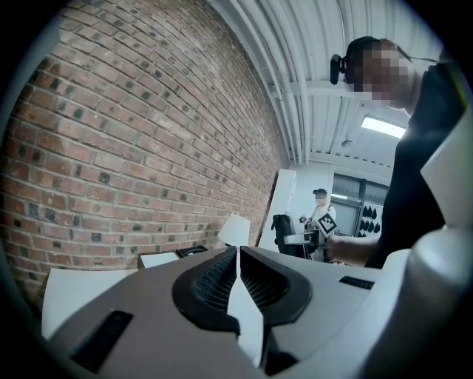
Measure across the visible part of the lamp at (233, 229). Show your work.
Physical size ≈ 18.5 cm
Opposite edges: (221, 229), (249, 231)
Apparent size = sqrt((249 - 221)^2 + (231 - 229)^2) = 28 px
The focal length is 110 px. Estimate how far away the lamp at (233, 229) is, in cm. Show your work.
Distance from the camera = focal length * physical size / apparent size = 110 * 18.5 / 28 = 72.7 cm
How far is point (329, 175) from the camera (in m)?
2.284
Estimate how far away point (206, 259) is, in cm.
7.9
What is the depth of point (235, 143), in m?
0.834
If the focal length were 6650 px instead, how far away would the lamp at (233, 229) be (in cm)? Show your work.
Distance from the camera = focal length * physical size / apparent size = 6650 * 18.5 / 28 = 4393.8 cm
